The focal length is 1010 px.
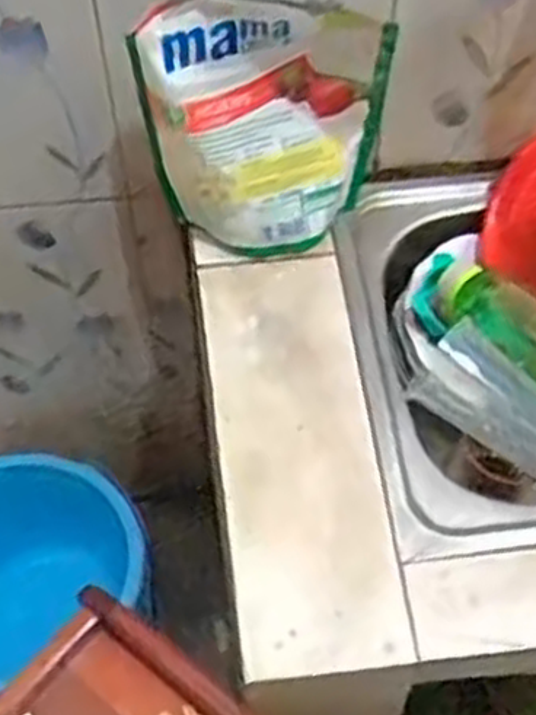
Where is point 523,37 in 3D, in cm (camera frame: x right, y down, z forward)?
(22.1, -27.6, 89.9)

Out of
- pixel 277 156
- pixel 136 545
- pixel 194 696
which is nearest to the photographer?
pixel 194 696

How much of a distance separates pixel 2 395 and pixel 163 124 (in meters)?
0.557

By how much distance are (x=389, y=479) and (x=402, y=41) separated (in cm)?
38.4

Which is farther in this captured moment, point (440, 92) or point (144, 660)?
point (440, 92)

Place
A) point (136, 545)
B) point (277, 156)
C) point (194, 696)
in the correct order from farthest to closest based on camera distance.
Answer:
point (136, 545)
point (277, 156)
point (194, 696)

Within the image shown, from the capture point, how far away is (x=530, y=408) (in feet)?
2.825

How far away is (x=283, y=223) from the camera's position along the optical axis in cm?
91.4

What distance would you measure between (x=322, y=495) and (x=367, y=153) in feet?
1.041

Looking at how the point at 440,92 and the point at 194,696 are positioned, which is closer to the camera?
the point at 194,696

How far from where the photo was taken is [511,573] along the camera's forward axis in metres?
0.767

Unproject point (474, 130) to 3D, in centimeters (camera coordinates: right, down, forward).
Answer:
(19.3, -21.2, 96.6)

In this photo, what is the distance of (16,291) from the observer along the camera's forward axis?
110.5cm

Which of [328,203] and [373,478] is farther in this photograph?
[328,203]

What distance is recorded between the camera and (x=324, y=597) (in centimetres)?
76.1

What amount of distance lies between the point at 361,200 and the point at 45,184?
0.303 meters

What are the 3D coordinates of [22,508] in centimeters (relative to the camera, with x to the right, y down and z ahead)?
(-30.5, 18.8, 123.9)

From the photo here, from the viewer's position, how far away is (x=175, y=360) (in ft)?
4.041

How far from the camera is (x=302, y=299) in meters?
0.917

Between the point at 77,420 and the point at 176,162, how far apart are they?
0.541 m

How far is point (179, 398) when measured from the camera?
1277 mm

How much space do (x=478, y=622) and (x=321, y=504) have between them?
0.155 meters

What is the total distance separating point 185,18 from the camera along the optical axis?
797 millimetres
